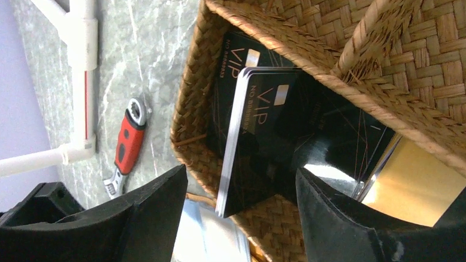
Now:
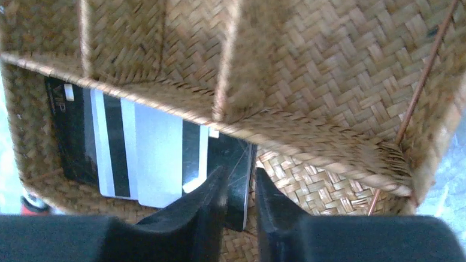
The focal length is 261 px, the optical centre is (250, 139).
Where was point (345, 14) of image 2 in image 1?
out of view
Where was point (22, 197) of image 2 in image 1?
[126, 108]
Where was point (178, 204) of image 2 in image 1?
on the gripper
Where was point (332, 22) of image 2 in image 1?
out of view
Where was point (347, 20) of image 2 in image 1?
out of view
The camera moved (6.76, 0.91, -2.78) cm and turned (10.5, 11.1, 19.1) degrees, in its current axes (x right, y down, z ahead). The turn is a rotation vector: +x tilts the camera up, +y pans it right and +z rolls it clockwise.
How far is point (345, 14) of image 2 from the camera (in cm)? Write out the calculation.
In image 1: out of view, so can't triangulate
Depth ≈ 14.0 cm
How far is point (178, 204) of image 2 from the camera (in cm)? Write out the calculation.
In image 1: it moves with the camera, so can't triangulate
Depth ≈ 9.2 cm
